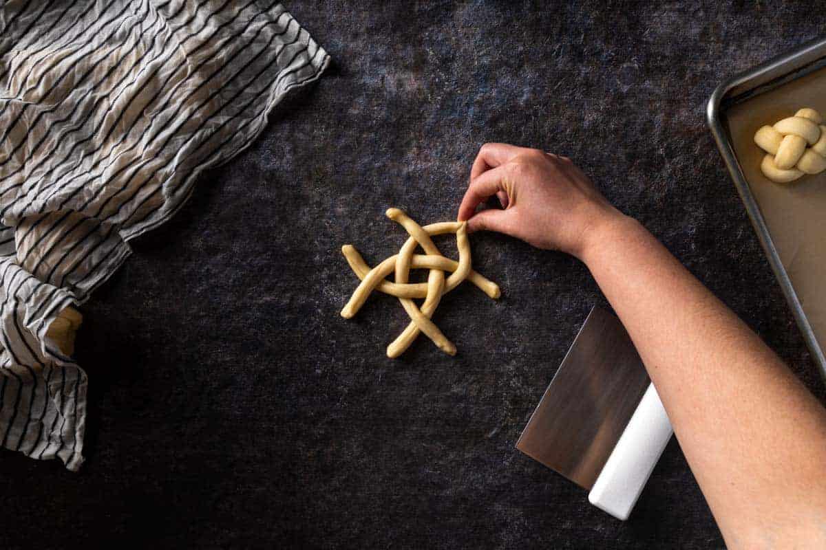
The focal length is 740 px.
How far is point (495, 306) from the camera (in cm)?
71.0
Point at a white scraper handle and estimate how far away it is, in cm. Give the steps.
Position in the image: (632, 457)
Opposite edges: (606, 511), (659, 397)
Size in pixels = sqrt((659 - 606)^2 + (511 - 397)^2) = 126 px
Actual size ≈ 11.3 cm
Distance = focal length * actual size / size in pixels = 740 * 11.3 / 126 = 66.4 cm
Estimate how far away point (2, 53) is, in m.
0.726
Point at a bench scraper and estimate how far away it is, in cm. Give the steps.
Position in the image: (600, 417)
Opposite edges: (595, 306), (604, 509)
Size in pixels = sqrt((604 - 595)^2 + (509 - 306)^2) = 203 px
Actual size ≈ 18.8 cm
Distance = focal length * actual size / size in pixels = 740 * 18.8 / 203 = 68.5 cm
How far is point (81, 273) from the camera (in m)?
0.705
